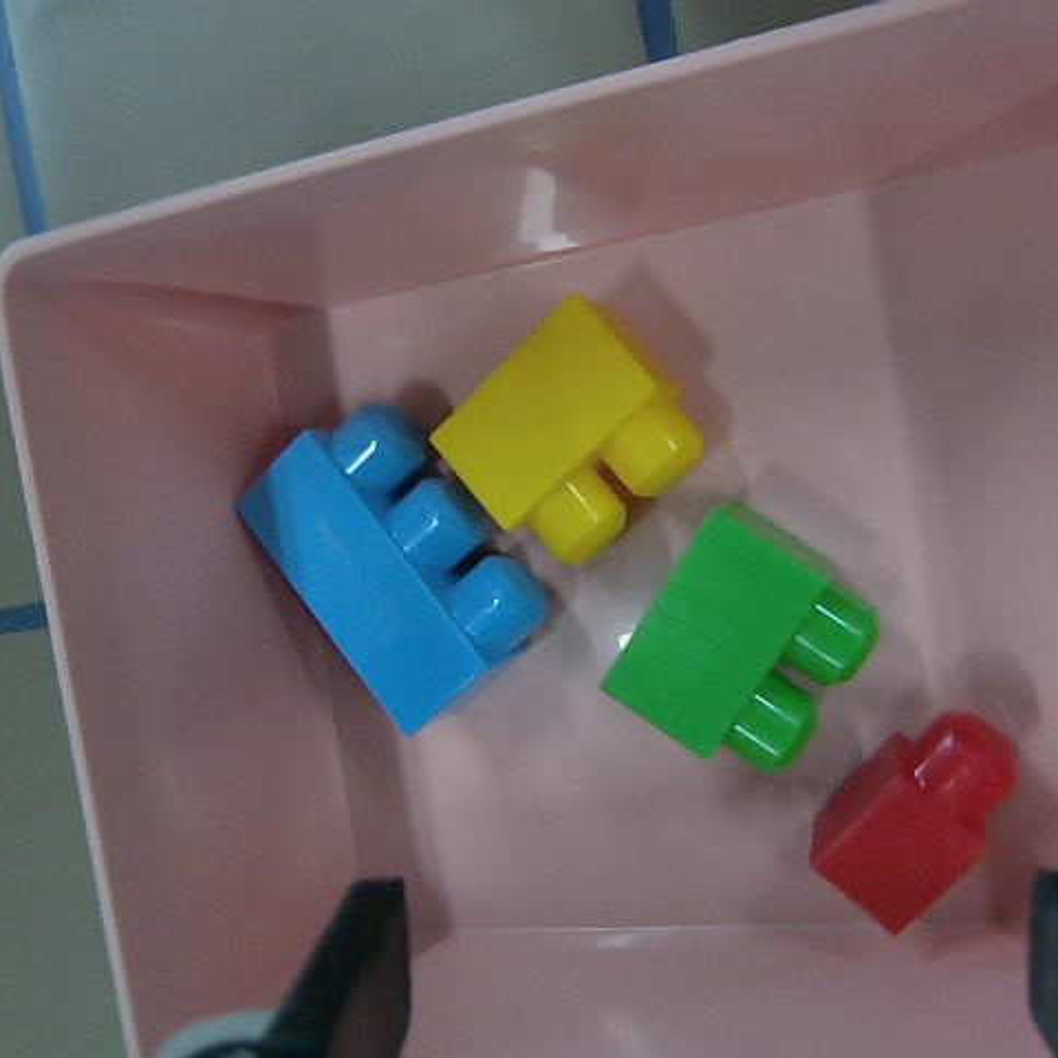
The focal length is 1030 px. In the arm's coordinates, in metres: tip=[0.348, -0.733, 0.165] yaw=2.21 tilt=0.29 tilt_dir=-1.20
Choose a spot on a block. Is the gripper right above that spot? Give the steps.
Block: at (375, 541)
Where the gripper would land: (817, 712)
Offset right in the image ~ -0.133 m
Offset up in the image ~ 0.050 m
Image right, in the arm's axes = (cos(yaw), sin(yaw)) = (cos(2.21), sin(2.21)) = (-0.597, 0.803)
Image up, in the arm's axes = (-sin(yaw), cos(yaw)) = (-0.803, -0.597)
Move = offset right * image right + offset up * image up = -0.133 * (-0.597, 0.803) + 0.050 * (-0.803, -0.597) = (0.039, -0.137) m
New position = tip + move = (0.348, -0.733) + (0.039, -0.137) = (0.387, -0.870) m
Distance to move = sqrt(0.039**2 + (-0.137)**2) = 0.142 m
Lined up (within 0.02 m)? 0.142 >= 0.02, so no
